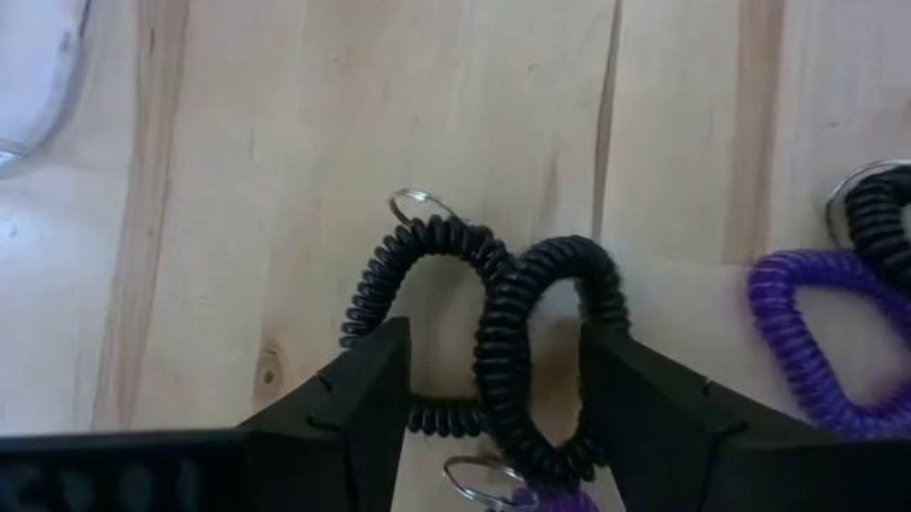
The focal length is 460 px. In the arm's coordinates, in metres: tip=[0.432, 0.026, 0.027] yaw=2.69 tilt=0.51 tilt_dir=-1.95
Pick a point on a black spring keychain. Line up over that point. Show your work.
Black spring keychain: pixel (484, 334)
Going straight down, the gripper lands at: (502, 339)
Error right in the image ~ -0.004 m
Error up in the image ~ 0.000 m
Image right, in the arm's axes = (cos(yaw), sin(yaw)) = (cos(2.69), sin(2.69)) = (-0.900, 0.436)
Image up, in the arm's axes = (-sin(yaw), cos(yaw)) = (-0.436, -0.900)
Move = error right * image right + error up * image up = -0.004 * (-0.900, 0.436) + 0.000 * (-0.436, -0.900) = (0.004, -0.002) m
New position = tip + move = (0.432, 0.026) + (0.004, -0.002) = (0.436, 0.024) m
Length of the move = sqrt(0.004**2 + (-0.002)**2) = 0.004 m
Lined up to begin with (within 0.02 m)? 0.004 < 0.02, so yes
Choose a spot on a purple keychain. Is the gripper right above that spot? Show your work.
Purple keychain: pixel (804, 342)
Going straight down, the gripper lands at: (502, 339)
Error right in the image ~ 0.074 m
Error up in the image ~ -0.002 m
Image right, in the arm's axes = (cos(yaw), sin(yaw)) = (cos(2.69), sin(2.69)) = (-0.900, 0.436)
Image up, in the arm's axes = (-sin(yaw), cos(yaw)) = (-0.436, -0.900)
Move = error right * image right + error up * image up = 0.074 * (-0.900, 0.436) + (-0.002) * (-0.436, -0.900) = (-0.066, 0.034) m
New position = tip + move = (0.432, 0.026) + (-0.066, 0.034) = (0.366, 0.060) m
Length of the move = sqrt((-0.066)**2 + 0.034**2) = 0.074 m
Lined up (within 0.02 m)? 0.074 >= 0.02, so no
